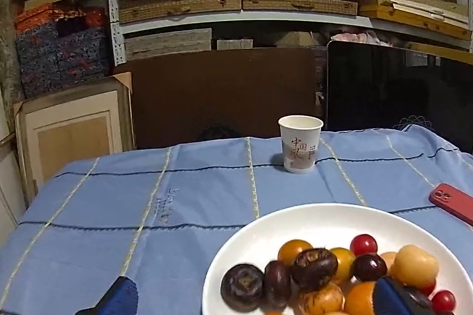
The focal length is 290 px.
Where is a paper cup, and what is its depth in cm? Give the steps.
Pixel: (301, 131)
Opposite edges: (282, 144), (318, 144)
Span in pixels = 318 - 282 = 36 px
Physical span ~ 5.8 cm
Distance from the camera = focal length * physical span / span in pixels = 290 * 5.8 / 36 = 46.7 cm
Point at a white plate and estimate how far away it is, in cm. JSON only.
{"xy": [327, 226], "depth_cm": 33.1}
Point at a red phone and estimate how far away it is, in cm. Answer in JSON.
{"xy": [468, 209], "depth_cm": 36.3}
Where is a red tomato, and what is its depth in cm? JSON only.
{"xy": [364, 243], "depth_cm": 28.0}
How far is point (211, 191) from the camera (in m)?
0.435
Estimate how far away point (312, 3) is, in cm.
104.0
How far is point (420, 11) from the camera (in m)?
1.024
